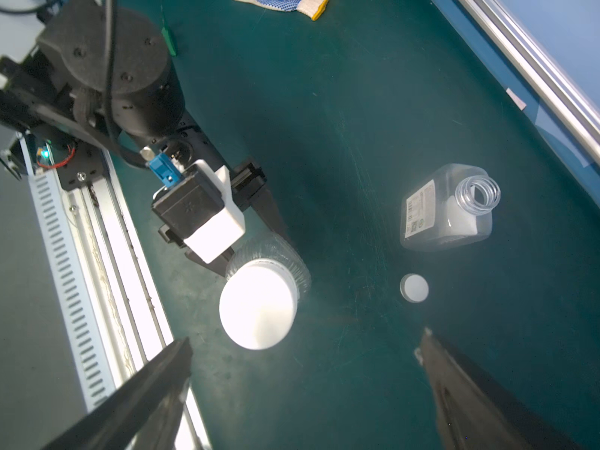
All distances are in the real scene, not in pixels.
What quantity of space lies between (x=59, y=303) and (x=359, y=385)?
458 mm

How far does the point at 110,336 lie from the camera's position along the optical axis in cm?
38.3

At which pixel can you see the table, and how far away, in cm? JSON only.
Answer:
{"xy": [332, 117], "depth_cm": 46.4}

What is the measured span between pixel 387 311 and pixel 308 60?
45.9 cm

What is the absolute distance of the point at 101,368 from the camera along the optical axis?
1.229 ft

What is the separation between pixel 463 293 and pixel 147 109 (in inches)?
18.19

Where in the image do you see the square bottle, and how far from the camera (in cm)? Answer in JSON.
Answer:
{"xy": [445, 211], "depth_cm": 29.0}

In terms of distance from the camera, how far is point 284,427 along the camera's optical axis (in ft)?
1.179

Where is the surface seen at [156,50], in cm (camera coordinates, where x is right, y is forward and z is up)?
(-9.6, 16.5, 11.0)

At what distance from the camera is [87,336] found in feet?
1.256

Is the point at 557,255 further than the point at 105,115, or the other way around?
the point at 557,255

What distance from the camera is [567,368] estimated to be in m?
0.377

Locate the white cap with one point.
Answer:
(257,305)

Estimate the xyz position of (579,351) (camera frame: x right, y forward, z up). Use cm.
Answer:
(42.2, 38.2, -17.7)

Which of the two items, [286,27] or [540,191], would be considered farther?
[286,27]

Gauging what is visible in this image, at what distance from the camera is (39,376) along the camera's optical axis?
372 mm

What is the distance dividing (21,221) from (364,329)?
572 mm

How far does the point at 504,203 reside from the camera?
16.93 inches

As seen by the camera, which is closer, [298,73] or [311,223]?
[311,223]

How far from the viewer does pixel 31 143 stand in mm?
445
